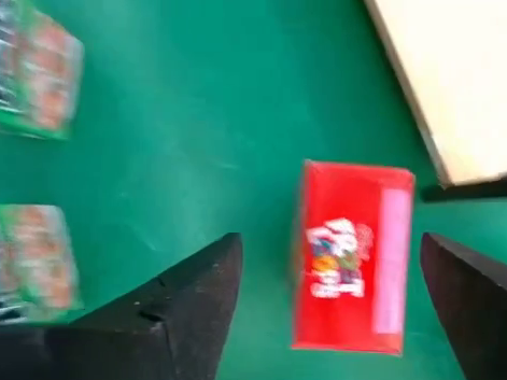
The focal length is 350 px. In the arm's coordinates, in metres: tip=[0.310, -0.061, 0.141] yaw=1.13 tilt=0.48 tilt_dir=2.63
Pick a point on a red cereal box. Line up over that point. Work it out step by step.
Red cereal box: at (353, 254)
Where the gripper would land: (332, 248)
Gap right in the image ≈ 0.008 m
Gap up in the image ≈ -0.003 m
Image right, in the arm's axes = (cos(yaw), sin(yaw)) = (cos(1.13), sin(1.13)) = (0.427, 0.904)
Image up, in the arm's axes = (-sin(yaw), cos(yaw)) = (-0.904, 0.427)
Move = gap right · image right + gap up · image up = 0.008 · (0.427, 0.904) + (-0.003) · (-0.904, 0.427) = (0.006, 0.006) m
Goal = tip + move = (0.310, -0.061) + (0.006, 0.006) = (0.316, -0.055) m
Length of the move = √(0.006² + 0.006²) = 0.008 m
Lined up before the move (within 0.02 m)? 0.008 < 0.02, so yes
